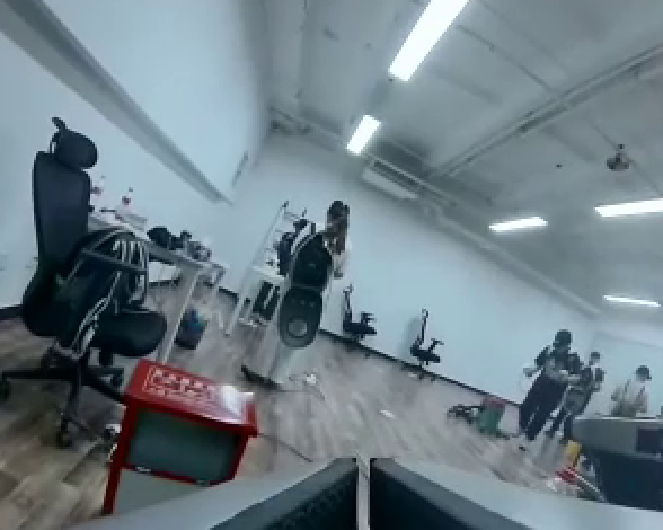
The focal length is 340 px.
Question: Order the box at column 183, row 416 and the spot at pixel column 440, row 19 by distance to the camera: which is closest?
Answer: box at column 183, row 416

Question: For the spot at pixel column 400, row 371 and the spot at pixel column 305, row 84, whose distance to the camera is larger?
Answer: spot at pixel column 400, row 371

Question: Estimate the camera's range to the spot at pixel column 375, row 346. Give it in feet. Leave out the unit.
Answer: 19.1

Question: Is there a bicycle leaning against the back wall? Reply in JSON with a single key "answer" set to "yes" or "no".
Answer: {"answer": "no"}

Question: What's the camera depth reading for the spot at pixel column 427, row 316? Give it in feet. Leave out the unit.
Answer: 19.3

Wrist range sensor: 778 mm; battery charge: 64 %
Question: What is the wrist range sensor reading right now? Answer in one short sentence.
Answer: The wrist range sensor reads 778 mm.

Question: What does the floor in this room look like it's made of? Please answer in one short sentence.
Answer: The floor looks like it's made of wood or wood-effect planks.

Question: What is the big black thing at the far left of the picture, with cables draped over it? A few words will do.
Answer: An office chair with a headrest

